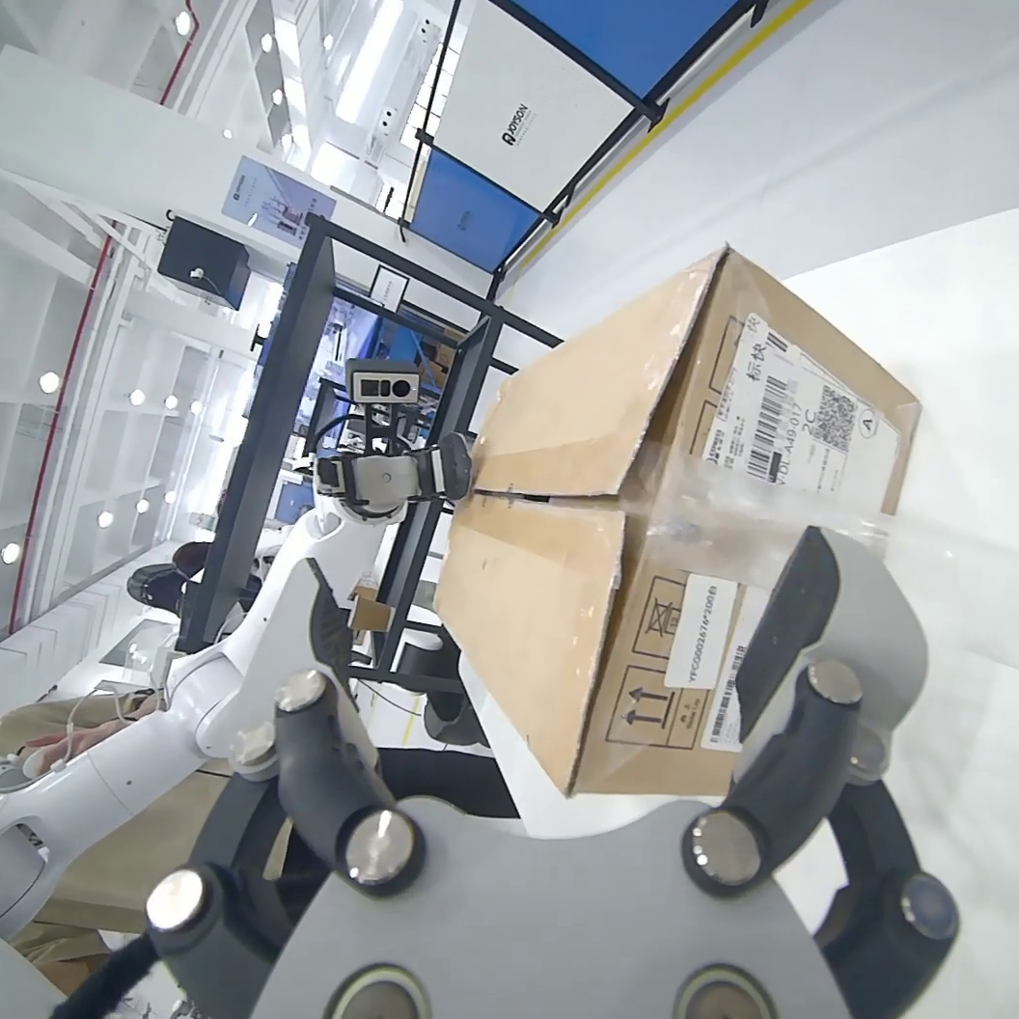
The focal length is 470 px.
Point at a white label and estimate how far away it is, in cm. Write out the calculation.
Position in the image: (702, 631)
Edges: (688, 687), (714, 578)
Apparent span = sqrt((714 - 688)**2 + (687 - 578)**2) = 112 px
Actual span ~ 4.9 cm
Distance from the camera = focal length * actual span / apparent span = 470 * 4.9 / 112 = 20.6 cm
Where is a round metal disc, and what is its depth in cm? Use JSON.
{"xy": [724, 843], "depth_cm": 5.5}
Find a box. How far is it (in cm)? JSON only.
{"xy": [608, 652], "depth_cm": 19.0}
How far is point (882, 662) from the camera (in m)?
0.076
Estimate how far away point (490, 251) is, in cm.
336.2
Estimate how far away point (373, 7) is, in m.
3.901
